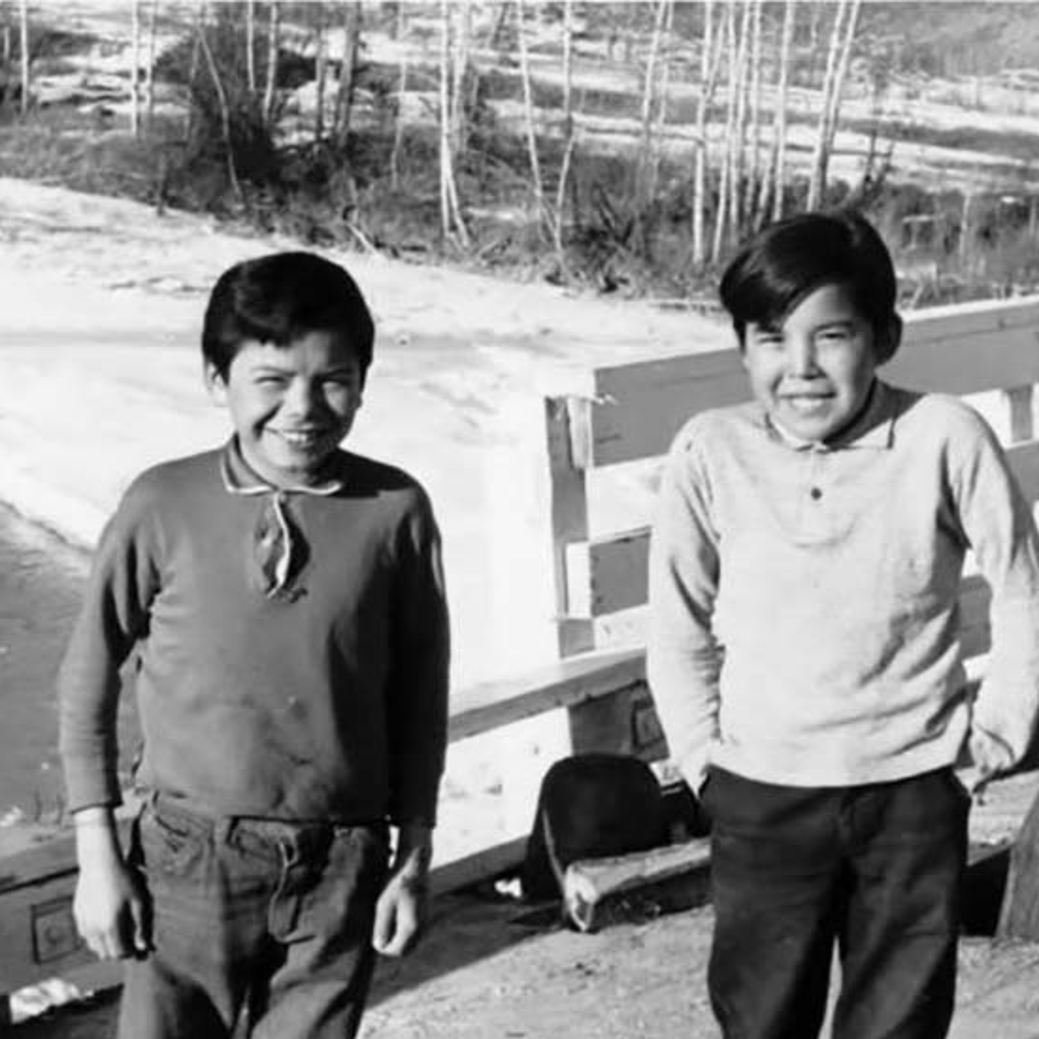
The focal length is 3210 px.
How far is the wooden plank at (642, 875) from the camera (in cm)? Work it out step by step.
Endpoints: (566, 917), (706, 839)
True span ~ 31.3 cm
Span in pixels = sqrt((706 - 566)**2 + (917 - 839)**2) = 160 px
Depth = focal length * true span / span in pixels = 3210 * 31.3 / 160 = 628.0 cm
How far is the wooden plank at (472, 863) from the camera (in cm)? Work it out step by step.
Endpoints: (430, 882), (526, 851)
True span ~ 21.1 cm
Span in pixels = sqrt((526 - 430)**2 + (882 - 851)**2) = 101 px
Depth = focal length * true span / span in pixels = 3210 * 21.1 / 101 = 670.6 cm
